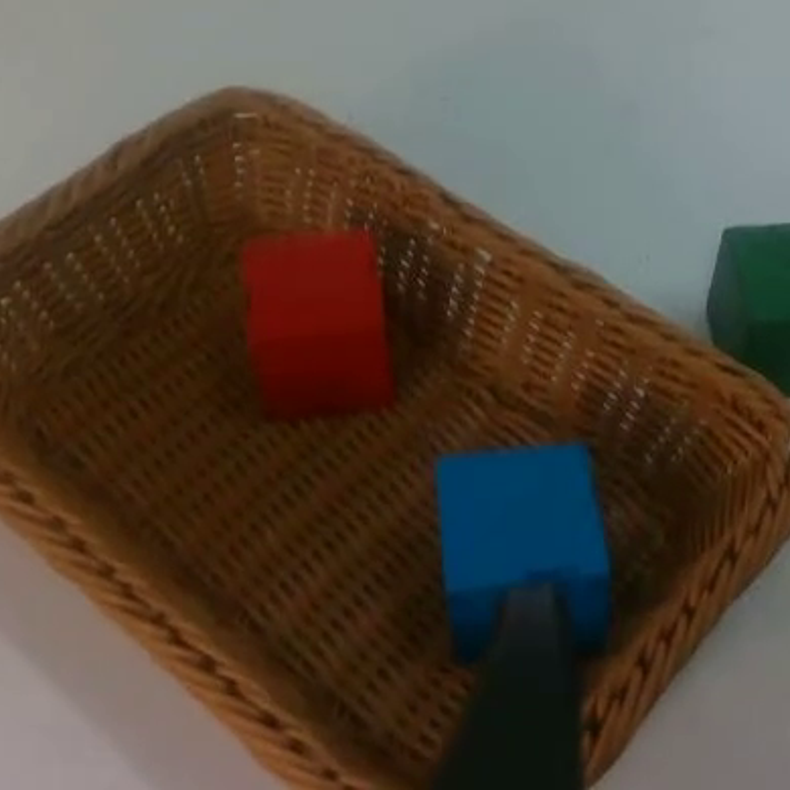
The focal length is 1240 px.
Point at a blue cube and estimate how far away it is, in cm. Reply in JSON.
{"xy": [519, 517], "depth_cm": 38.7}
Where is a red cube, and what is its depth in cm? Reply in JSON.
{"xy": [317, 325], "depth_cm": 44.1}
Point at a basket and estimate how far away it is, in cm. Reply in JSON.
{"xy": [65, 359], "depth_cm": 49.1}
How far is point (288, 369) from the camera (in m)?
0.452
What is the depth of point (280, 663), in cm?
41.3
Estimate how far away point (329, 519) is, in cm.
44.8
